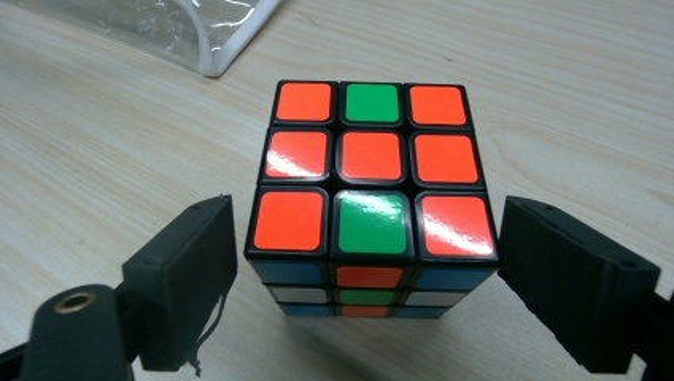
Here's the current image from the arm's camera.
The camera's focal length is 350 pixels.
[request] Which one is closer up, the puzzle cube located at (x=369, y=191) or pixel (x=142, y=35)? Use a full sentence.
[reply] In this photo, of the puzzle cube located at (x=369, y=191) and pixel (x=142, y=35), the one closer to the camera is the puzzle cube located at (x=369, y=191).
[request] Estimate how far from the lens pixel (x=504, y=130) is. Use a full sentence.
[reply] The estimated depth of pixel (x=504, y=130) from the camera is 165 mm.
[request] Distance from camera to pixel (x=603, y=81): does it exceed 400 mm?
[reply] No
